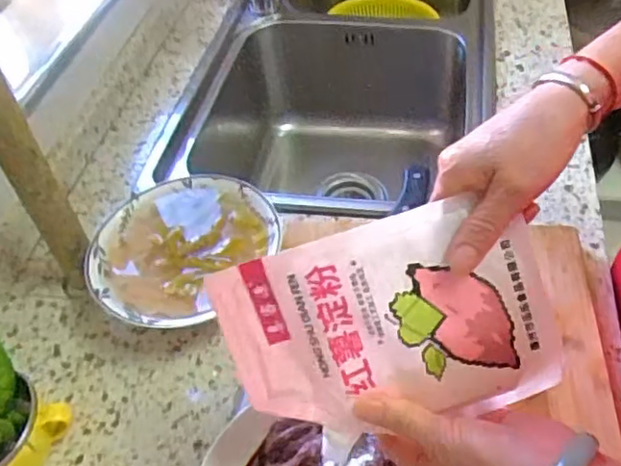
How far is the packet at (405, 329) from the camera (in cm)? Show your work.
Edge pixels: (236, 374), (541, 279)
Physical span ≈ 19.5 cm
Span in pixels = √((541 - 236)² + (374 - 279)²) = 319 px
Focal length ≈ 620 px
Depth = focal length · physical span / span in pixels = 620 · 19.5 / 319 = 37.9 cm
